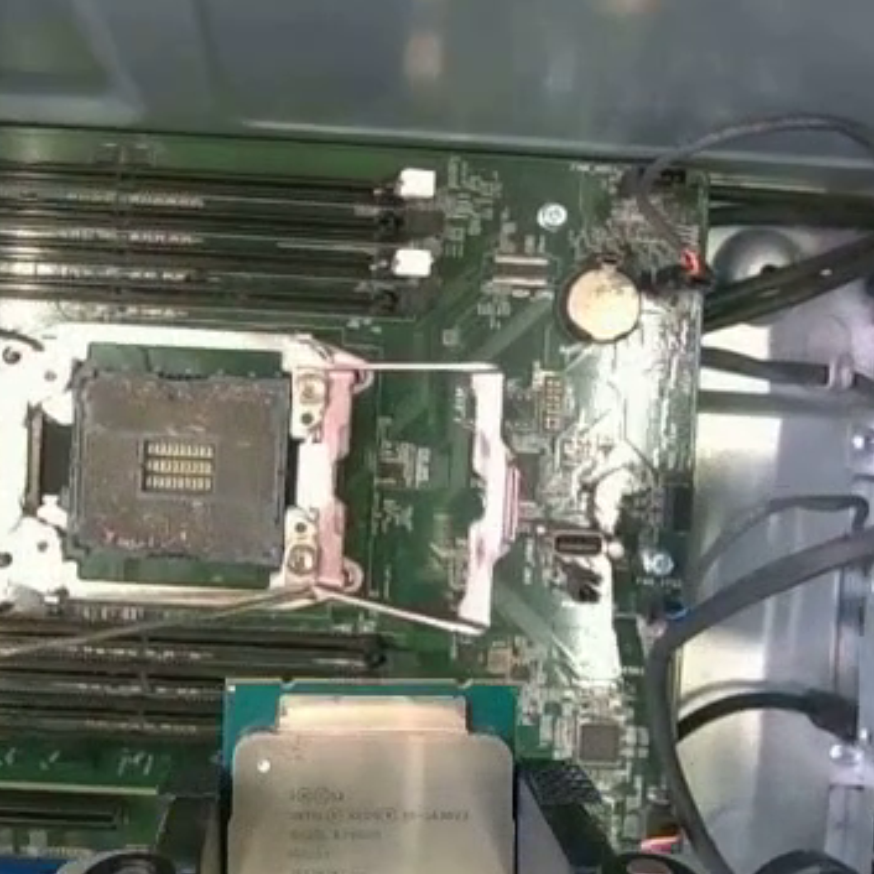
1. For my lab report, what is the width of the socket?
8.7 cm
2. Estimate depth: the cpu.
14.3 cm
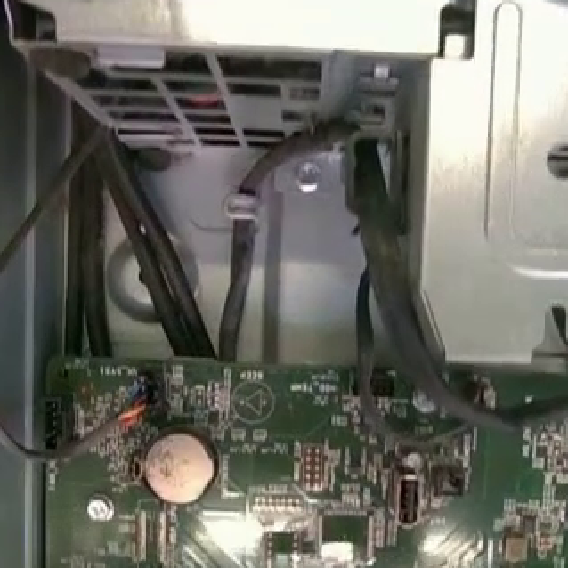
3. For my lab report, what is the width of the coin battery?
2.3 cm
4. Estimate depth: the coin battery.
20.4 cm
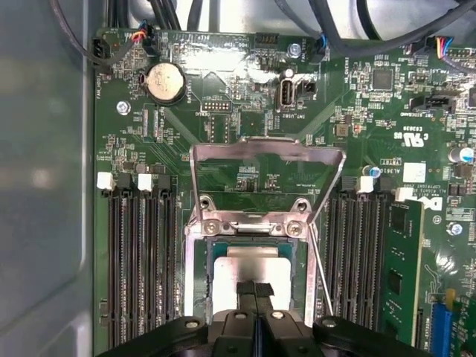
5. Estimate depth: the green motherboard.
17.2 cm
